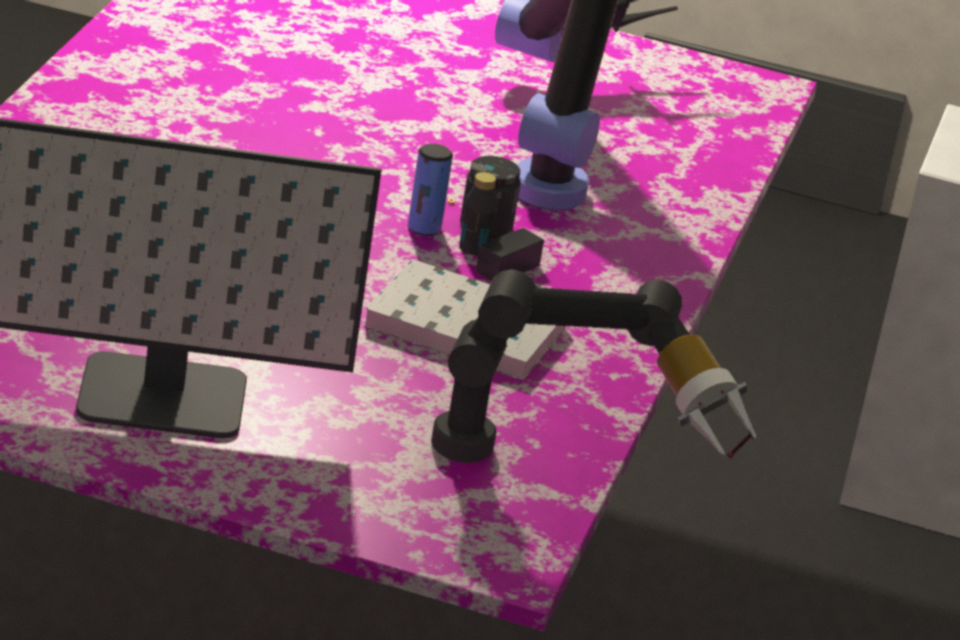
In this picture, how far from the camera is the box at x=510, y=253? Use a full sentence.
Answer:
From where the picture was taken, the box at x=510, y=253 is about 4.59 m away.
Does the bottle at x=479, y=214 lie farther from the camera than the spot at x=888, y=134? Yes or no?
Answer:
no
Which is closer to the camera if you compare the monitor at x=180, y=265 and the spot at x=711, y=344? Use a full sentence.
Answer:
In the depth comparison of the monitor at x=180, y=265 and the spot at x=711, y=344, the closer one is the monitor at x=180, y=265.
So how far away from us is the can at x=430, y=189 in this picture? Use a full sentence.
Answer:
The can at x=430, y=189 lies at roughly 4.65 m from the camera.
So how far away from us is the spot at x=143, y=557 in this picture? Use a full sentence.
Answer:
The spot at x=143, y=557 has a depth from the camera of 5.48 m.
